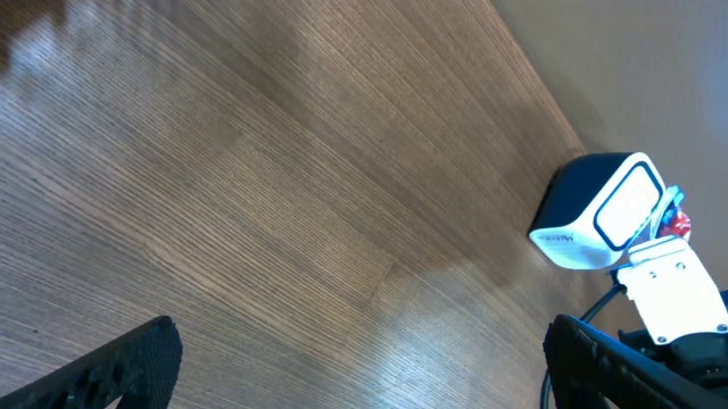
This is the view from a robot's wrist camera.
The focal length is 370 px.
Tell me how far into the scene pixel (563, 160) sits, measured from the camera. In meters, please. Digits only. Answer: 0.453
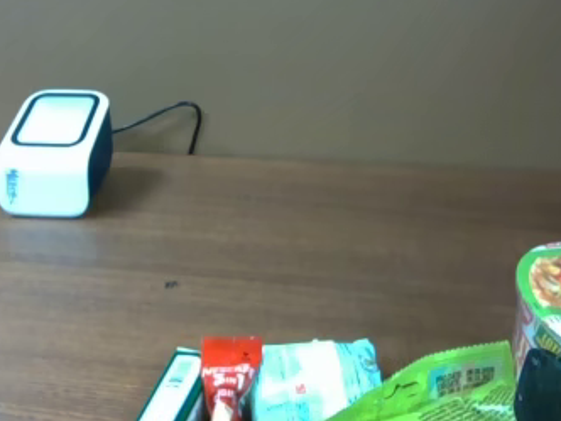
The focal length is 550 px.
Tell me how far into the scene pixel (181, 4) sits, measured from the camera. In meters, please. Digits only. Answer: 0.558
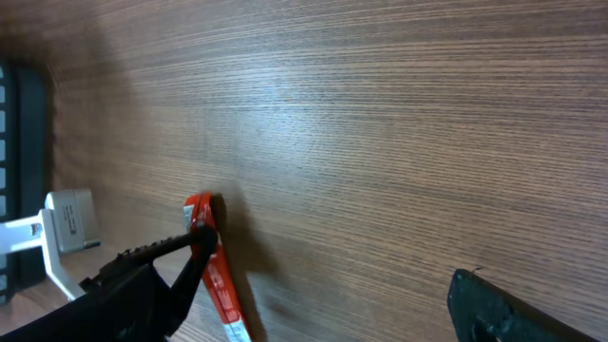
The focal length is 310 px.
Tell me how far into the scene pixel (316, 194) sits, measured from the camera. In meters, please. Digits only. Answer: 0.243
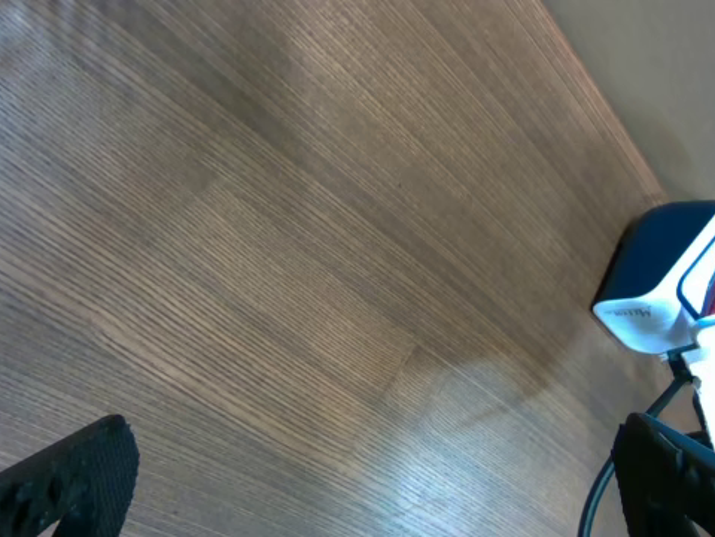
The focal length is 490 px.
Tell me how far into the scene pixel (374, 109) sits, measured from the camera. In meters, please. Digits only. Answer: 0.306
